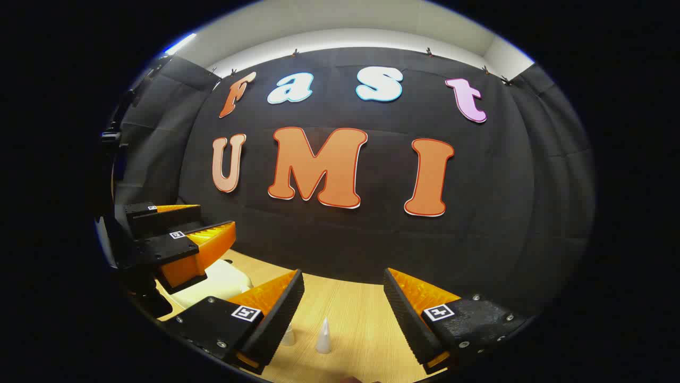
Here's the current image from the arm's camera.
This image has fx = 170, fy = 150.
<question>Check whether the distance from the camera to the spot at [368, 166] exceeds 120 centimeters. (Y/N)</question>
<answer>N</answer>
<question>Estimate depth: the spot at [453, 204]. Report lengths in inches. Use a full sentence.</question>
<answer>The distance between the lens and the spot at [453, 204] is 20.7 inches.</answer>
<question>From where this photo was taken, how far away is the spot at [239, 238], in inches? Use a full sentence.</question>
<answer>The estimated depth of the spot at [239, 238] from the camera is 28.3 inches.</answer>
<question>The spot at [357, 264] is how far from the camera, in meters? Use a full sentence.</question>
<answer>The spot at [357, 264] sits 0.627 meters from the camera.</answer>
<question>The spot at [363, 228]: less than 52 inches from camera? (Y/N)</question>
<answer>Y</answer>
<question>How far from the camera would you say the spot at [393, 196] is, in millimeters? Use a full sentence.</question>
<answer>From where the picture was taken, the spot at [393, 196] is about 561 millimeters away.</answer>
